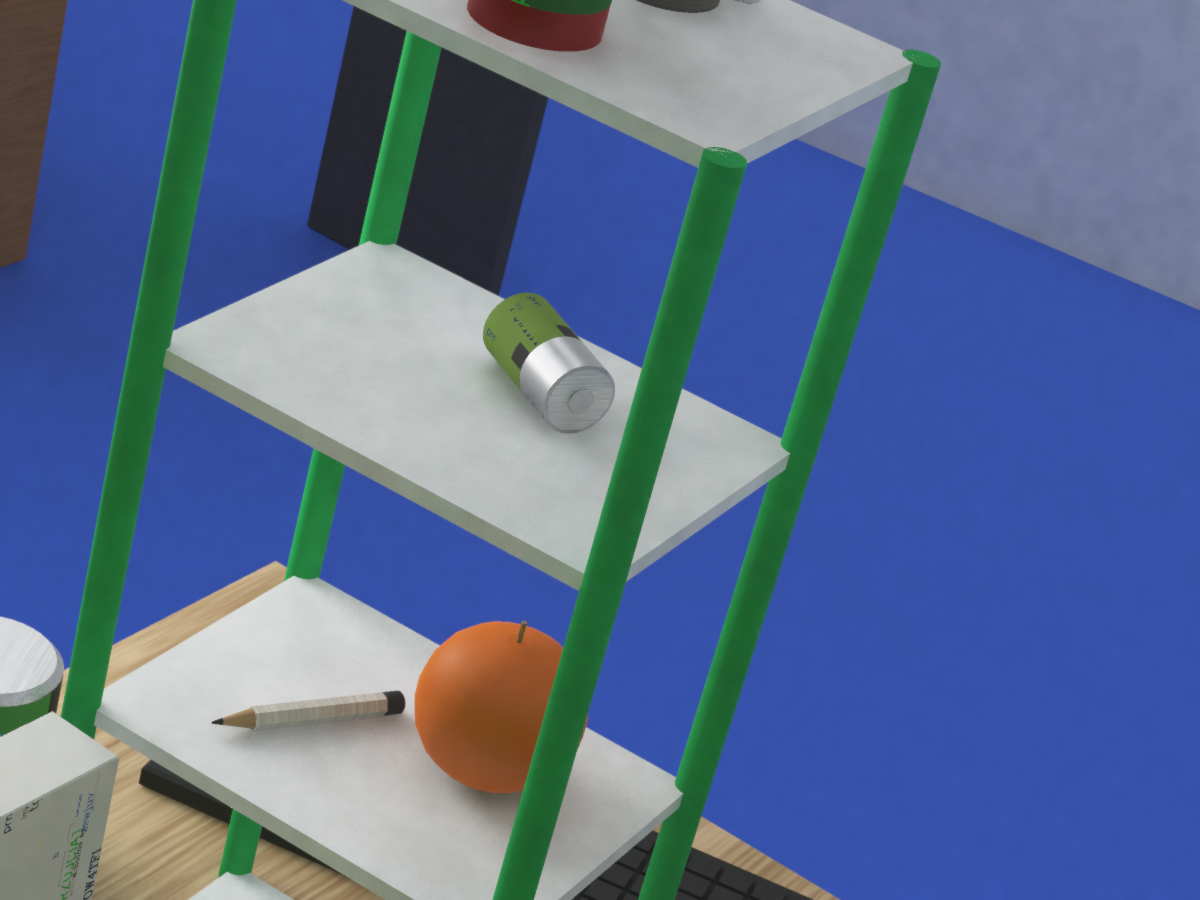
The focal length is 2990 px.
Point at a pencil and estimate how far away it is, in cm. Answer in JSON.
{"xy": [317, 711], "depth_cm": 133.4}
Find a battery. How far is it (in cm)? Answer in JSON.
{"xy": [548, 363], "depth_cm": 123.1}
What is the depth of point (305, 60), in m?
4.425
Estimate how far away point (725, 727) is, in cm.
134.4
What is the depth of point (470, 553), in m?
3.346
